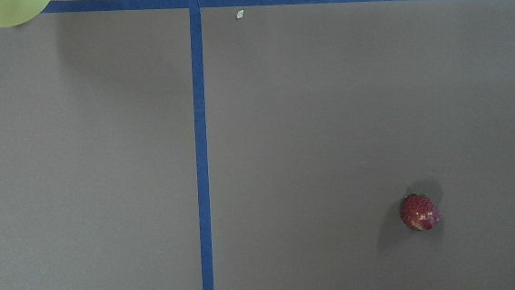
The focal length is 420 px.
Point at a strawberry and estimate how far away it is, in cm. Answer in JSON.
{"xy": [420, 213], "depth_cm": 35.1}
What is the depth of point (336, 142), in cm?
37.4
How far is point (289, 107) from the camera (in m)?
0.371
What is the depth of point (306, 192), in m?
0.374
